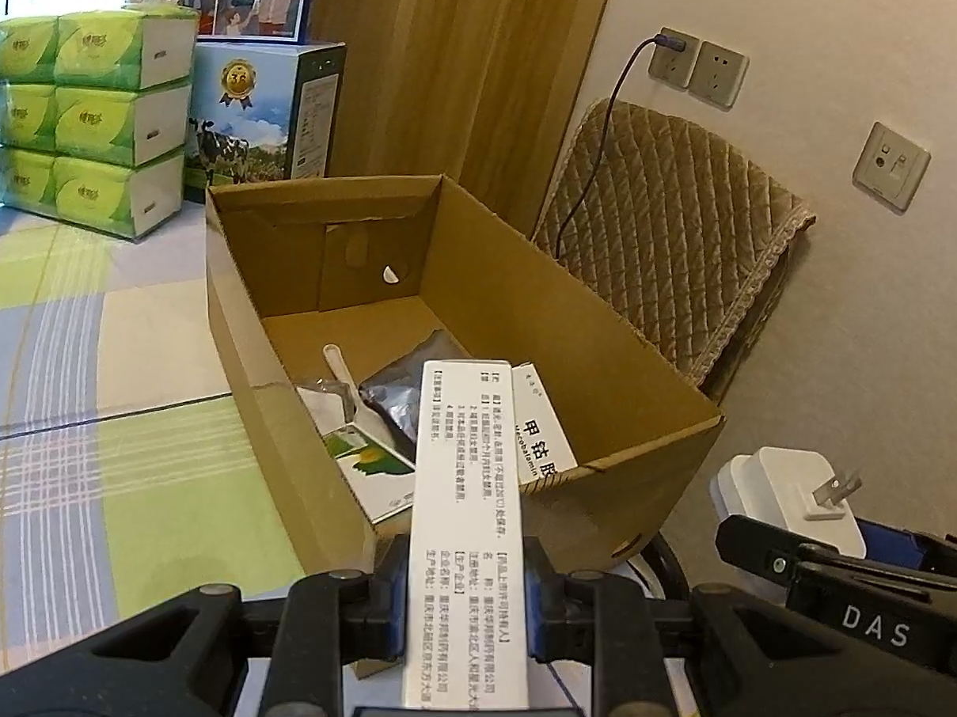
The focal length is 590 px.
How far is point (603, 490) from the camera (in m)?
0.275
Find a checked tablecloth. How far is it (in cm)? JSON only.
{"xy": [4, 456], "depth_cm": 32.4}
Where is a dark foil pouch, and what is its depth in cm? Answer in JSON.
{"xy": [397, 396], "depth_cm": 40.0}
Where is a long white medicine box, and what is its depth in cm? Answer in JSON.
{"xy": [466, 504], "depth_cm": 13.8}
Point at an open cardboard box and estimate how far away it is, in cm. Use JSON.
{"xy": [639, 345], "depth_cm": 35.7}
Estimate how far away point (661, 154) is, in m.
0.773
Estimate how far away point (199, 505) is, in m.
0.347
